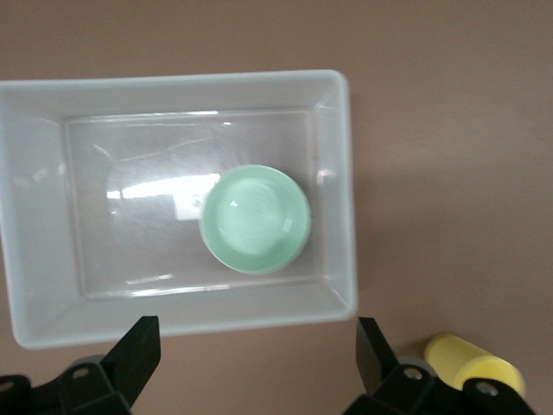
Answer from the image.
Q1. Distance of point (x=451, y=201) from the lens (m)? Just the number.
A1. 0.437

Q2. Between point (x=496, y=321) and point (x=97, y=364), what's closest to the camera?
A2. point (x=97, y=364)

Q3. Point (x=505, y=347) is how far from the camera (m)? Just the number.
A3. 0.459

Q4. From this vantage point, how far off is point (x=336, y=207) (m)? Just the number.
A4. 0.360

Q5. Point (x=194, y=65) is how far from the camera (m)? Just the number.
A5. 0.395

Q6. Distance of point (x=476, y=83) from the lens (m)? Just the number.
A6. 0.429

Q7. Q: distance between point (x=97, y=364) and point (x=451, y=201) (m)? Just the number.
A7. 0.439

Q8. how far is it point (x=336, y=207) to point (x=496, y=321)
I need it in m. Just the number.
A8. 0.298

